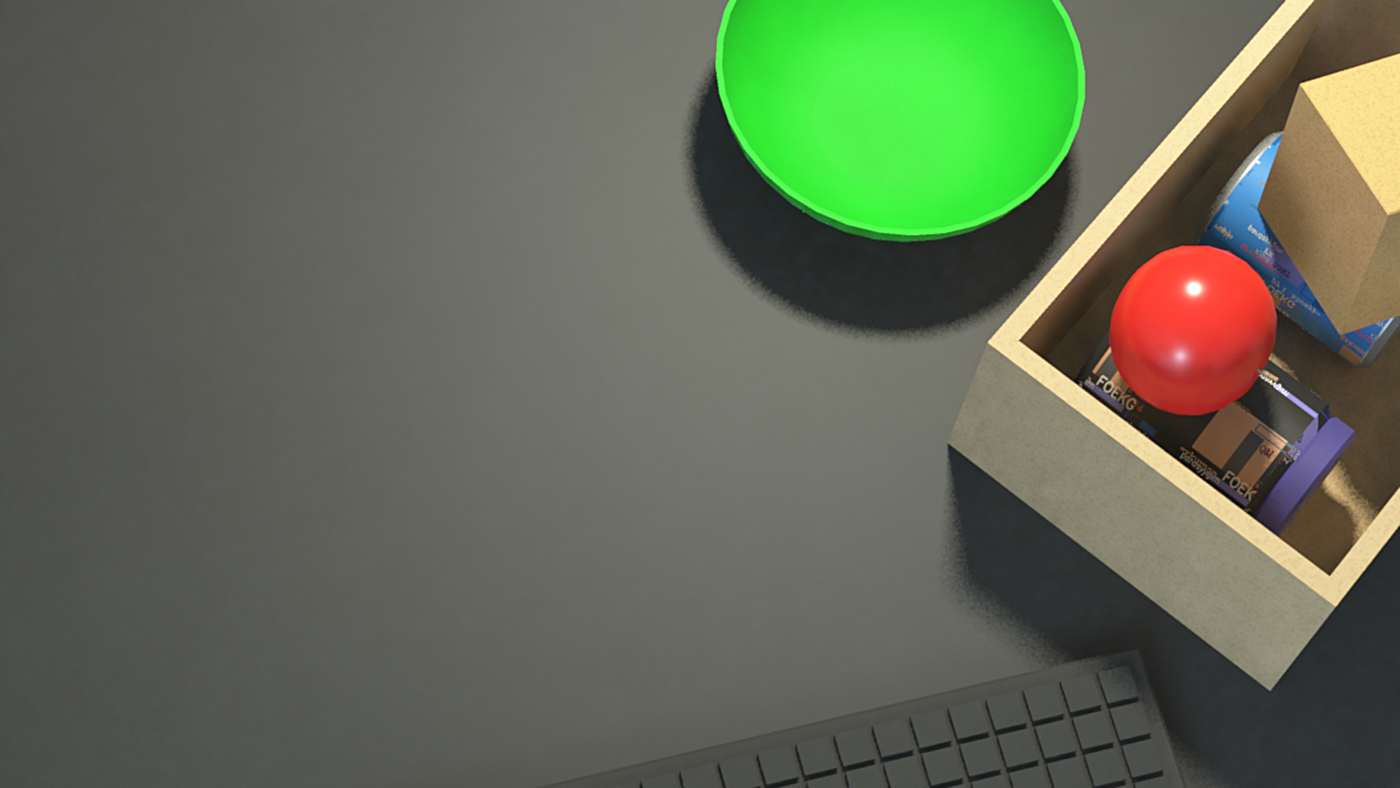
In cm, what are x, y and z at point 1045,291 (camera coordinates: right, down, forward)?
(16.3, -4.8, 151.1)

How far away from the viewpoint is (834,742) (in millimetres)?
1523

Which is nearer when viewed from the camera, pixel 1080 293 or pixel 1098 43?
pixel 1080 293

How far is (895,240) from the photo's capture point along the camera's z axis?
63.14 inches

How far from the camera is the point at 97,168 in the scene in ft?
5.339

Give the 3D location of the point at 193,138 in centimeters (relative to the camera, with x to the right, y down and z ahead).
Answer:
(-25.9, -13.1, 163.9)

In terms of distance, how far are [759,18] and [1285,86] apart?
0.937ft

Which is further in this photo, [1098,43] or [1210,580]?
[1098,43]

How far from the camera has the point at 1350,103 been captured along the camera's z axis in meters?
1.511

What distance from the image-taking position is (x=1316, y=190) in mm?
1532

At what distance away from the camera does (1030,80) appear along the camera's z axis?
166.7 cm

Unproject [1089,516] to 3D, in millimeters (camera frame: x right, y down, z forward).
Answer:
(189, 60, 1560)

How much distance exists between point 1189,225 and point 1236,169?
44mm

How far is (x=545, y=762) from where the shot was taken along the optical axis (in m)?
1.521

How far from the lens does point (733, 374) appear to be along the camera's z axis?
161.2cm

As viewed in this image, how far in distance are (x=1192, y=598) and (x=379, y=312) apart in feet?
1.399

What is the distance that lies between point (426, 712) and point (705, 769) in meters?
0.136

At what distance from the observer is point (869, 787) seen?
59.54 inches

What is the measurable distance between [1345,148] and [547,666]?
17.70 inches

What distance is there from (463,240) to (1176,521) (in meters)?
0.391
